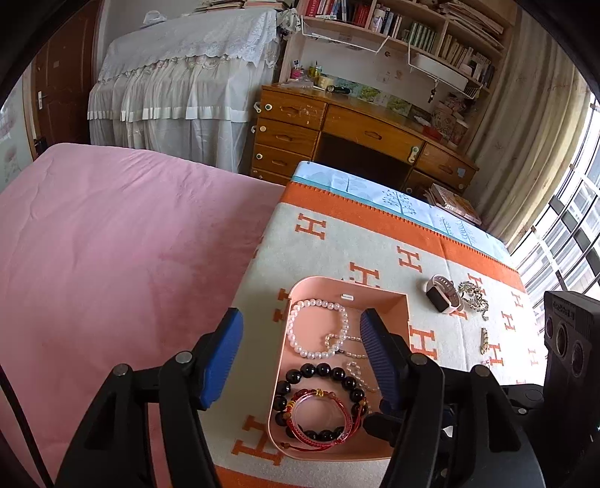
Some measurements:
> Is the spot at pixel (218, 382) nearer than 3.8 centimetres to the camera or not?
No.
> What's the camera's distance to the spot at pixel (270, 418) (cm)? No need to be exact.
17 centimetres.
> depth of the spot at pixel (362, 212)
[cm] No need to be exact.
41 centimetres.
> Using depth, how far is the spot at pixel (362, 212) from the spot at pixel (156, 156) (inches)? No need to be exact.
28 inches.
